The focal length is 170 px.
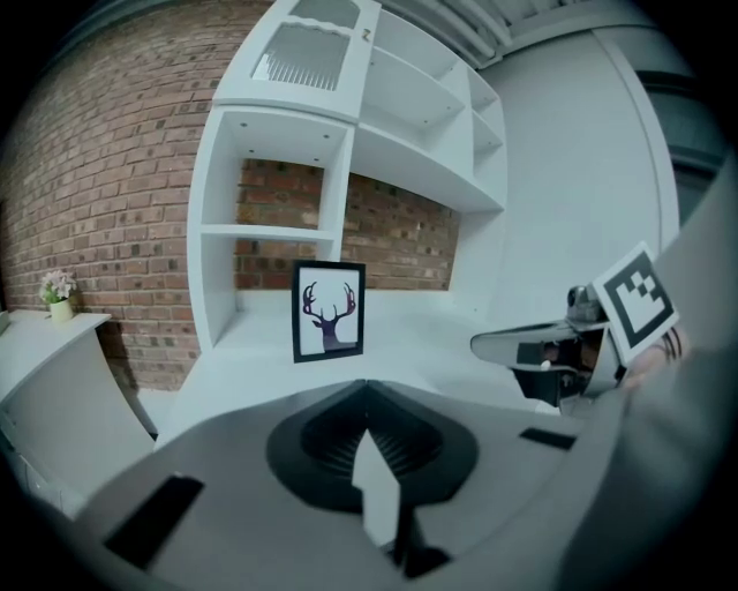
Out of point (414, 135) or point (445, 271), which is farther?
point (445, 271)

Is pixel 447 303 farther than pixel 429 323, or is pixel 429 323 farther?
pixel 447 303

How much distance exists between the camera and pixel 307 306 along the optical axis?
0.325 metres

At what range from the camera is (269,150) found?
0.347 metres

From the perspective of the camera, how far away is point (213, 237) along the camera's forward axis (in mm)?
279

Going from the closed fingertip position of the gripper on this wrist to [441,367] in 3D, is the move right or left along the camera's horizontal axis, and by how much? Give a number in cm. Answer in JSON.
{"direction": "right", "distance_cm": 15.6}

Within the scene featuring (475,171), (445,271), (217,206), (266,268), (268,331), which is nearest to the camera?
(217,206)

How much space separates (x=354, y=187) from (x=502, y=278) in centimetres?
71.6

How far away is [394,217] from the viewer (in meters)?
0.730

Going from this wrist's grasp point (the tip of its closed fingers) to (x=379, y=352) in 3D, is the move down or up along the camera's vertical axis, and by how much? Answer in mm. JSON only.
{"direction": "down", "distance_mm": 81}

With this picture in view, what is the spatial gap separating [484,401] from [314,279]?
39.4cm

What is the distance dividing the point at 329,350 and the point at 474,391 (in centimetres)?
30.3

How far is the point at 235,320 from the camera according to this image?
420 millimetres

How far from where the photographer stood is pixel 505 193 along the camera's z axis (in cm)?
56.6

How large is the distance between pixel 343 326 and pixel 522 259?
2.380 feet

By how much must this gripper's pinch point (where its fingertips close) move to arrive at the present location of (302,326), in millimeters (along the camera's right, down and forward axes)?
(-133, 6, 213)

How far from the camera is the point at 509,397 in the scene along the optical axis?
25.6 centimetres

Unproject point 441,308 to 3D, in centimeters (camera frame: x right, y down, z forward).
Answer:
(36.8, 6.5, 82.9)

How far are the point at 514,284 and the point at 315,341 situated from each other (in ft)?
2.491

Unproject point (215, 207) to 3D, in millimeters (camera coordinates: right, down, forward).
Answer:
(-314, -183, 268)

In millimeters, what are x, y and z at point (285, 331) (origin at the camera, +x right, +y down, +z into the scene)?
(-205, 91, 409)

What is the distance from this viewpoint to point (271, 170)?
0.473 m

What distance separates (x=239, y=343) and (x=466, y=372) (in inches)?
19.90

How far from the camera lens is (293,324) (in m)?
0.313

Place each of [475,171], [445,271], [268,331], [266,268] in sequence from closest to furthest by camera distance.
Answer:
[268,331] < [266,268] < [475,171] < [445,271]

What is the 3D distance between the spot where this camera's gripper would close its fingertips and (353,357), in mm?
272

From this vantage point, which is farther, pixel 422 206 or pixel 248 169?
pixel 422 206
